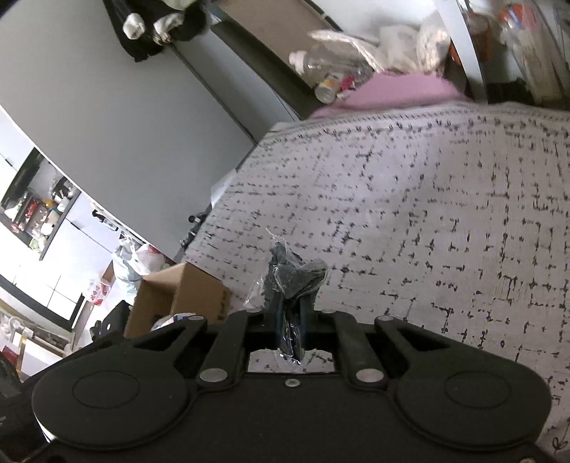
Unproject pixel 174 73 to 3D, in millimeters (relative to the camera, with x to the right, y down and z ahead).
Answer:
(-678, -934, 1216)

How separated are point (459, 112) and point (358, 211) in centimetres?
23.6

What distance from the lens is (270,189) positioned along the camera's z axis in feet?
1.65

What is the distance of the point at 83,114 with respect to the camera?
3.006ft

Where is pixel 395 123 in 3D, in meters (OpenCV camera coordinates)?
(0.176, -0.191, 0.402)

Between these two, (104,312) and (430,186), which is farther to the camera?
(104,312)

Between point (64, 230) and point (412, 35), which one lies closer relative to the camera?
point (412, 35)

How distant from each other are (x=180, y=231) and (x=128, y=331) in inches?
45.84

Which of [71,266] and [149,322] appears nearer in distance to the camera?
[149,322]

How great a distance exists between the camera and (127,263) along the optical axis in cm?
141.8

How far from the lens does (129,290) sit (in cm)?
147.3

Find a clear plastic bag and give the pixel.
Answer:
(292, 281)

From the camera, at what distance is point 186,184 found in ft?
4.72

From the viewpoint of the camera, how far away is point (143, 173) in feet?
4.06

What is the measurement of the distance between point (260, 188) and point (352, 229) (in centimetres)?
24.8

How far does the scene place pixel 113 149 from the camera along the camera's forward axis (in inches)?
42.88

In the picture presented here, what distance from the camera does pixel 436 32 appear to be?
375mm

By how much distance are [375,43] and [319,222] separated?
532 millimetres
